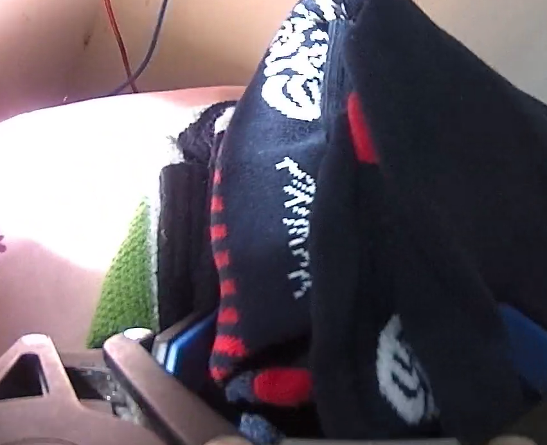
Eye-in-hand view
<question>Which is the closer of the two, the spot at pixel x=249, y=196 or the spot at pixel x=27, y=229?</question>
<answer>spot at pixel x=249, y=196</answer>
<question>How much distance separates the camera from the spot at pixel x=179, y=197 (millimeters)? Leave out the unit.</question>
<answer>174</answer>
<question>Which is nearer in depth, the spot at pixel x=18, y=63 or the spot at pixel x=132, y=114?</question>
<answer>spot at pixel x=132, y=114</answer>
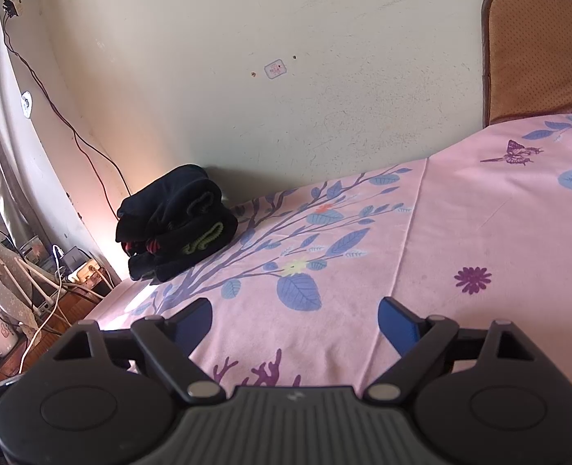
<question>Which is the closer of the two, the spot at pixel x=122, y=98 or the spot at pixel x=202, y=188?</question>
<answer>spot at pixel x=202, y=188</answer>
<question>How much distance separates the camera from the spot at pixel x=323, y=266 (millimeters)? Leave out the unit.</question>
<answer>244</answer>
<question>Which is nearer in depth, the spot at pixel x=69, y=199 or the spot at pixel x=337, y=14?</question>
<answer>spot at pixel x=337, y=14</answer>
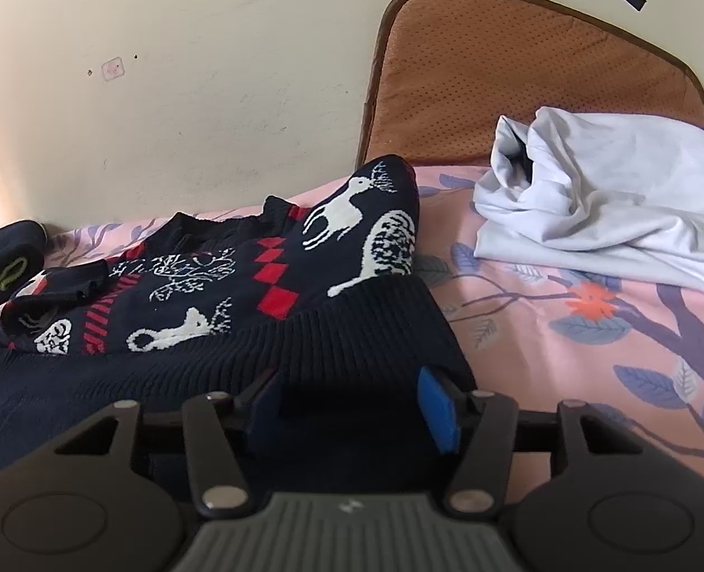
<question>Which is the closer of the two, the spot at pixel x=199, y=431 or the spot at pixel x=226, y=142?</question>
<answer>spot at pixel x=199, y=431</answer>
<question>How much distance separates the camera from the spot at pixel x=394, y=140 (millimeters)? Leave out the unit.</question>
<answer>392</answer>
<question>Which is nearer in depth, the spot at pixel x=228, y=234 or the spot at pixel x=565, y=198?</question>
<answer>spot at pixel x=565, y=198</answer>
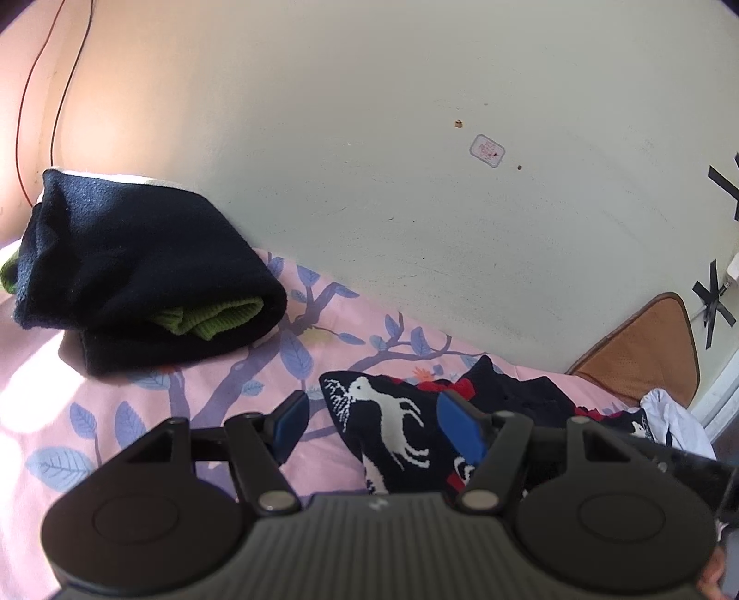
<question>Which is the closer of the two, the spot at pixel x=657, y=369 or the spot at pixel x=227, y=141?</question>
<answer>spot at pixel x=227, y=141</answer>
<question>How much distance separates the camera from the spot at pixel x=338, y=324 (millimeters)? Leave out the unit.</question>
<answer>332</answer>
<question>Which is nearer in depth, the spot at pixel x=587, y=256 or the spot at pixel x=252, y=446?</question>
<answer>spot at pixel x=252, y=446</answer>
